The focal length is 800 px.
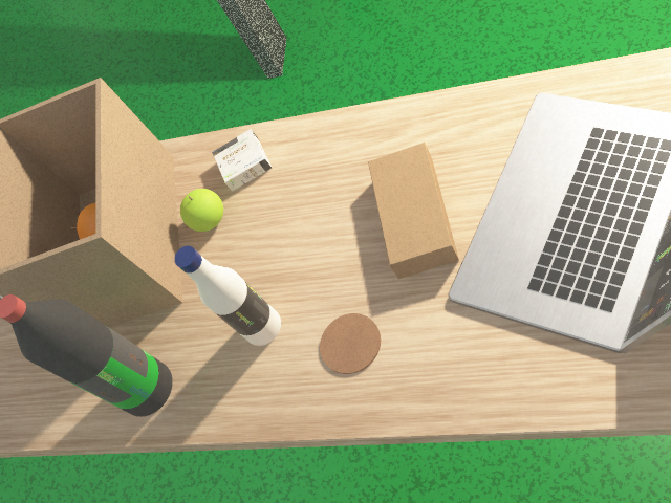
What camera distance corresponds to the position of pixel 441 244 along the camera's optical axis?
3.594 feet

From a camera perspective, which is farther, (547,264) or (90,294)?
(90,294)

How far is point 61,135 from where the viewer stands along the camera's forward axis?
132.3cm

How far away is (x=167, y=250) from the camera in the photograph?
4.166ft

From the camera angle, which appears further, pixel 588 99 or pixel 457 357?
pixel 588 99

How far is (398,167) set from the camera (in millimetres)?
1181

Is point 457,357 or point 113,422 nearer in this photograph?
point 457,357

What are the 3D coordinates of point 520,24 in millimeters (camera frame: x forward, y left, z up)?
(2438, -562, 690)

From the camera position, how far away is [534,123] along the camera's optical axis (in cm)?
117.4

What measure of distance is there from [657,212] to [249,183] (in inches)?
24.97

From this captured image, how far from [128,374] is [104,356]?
60 millimetres

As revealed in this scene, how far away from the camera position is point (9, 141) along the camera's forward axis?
1.298m

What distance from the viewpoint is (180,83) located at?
2856 millimetres

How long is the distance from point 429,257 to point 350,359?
0.587 ft

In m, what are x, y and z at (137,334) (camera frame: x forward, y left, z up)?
(1.265, 0.312, -0.131)

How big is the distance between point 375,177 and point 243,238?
0.797 feet

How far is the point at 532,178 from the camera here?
1.133m
